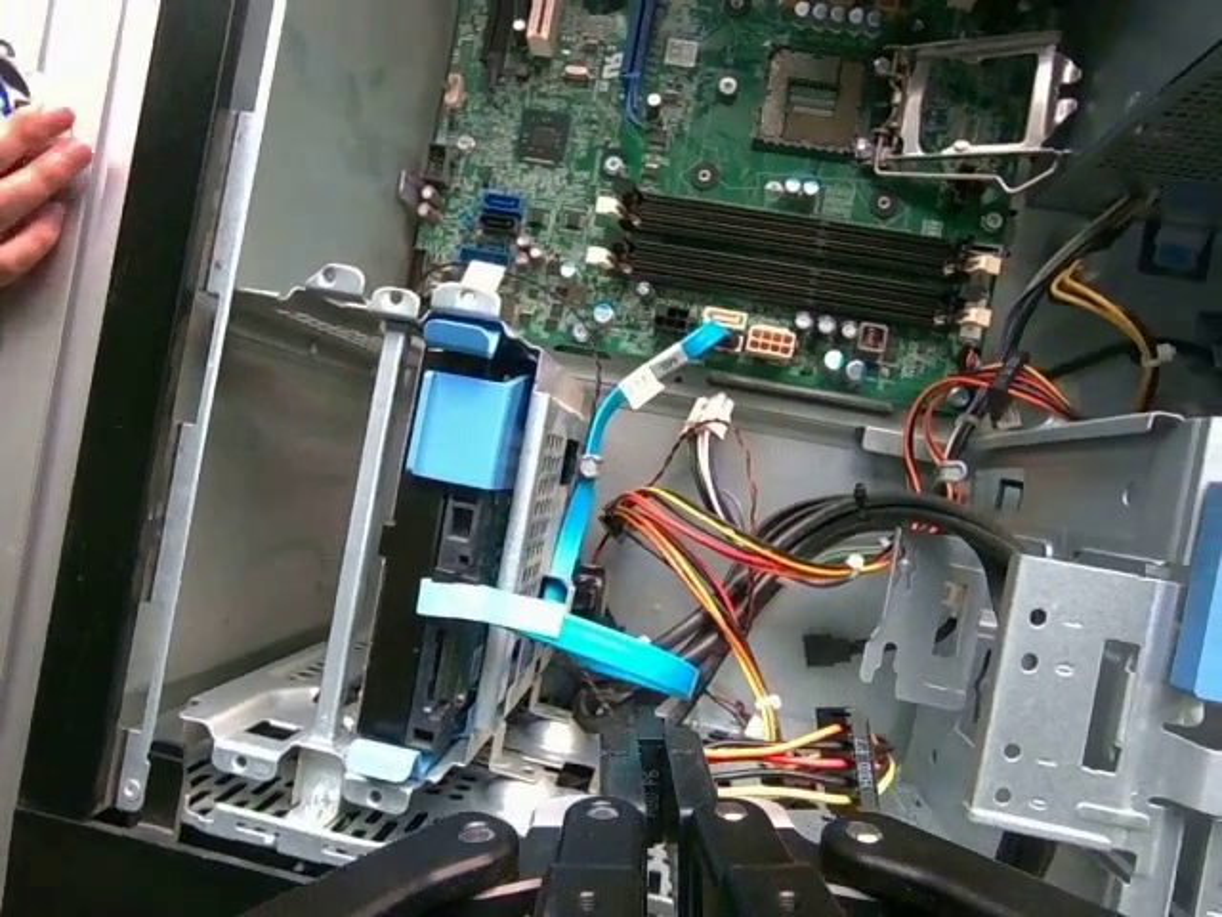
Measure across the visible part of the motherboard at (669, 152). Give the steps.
Actual size ≈ 24.1 cm
Edge pixels: (444, 109), (1008, 217)
Apparent size = √((1008 − 444)² + (217 − 109)²) = 574 px
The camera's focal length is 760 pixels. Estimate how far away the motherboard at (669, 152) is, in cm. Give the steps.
Distance from the camera = focal length × actual size / apparent size = 760 × 24.1 / 574 = 31.9 cm
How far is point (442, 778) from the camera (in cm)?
21.0
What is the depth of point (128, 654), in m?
0.18
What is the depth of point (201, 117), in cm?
17.3
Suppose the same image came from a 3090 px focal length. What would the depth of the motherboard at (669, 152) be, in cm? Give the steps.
Distance from the camera = focal length × actual size / apparent size = 3090 × 24.1 / 574 = 129.7 cm
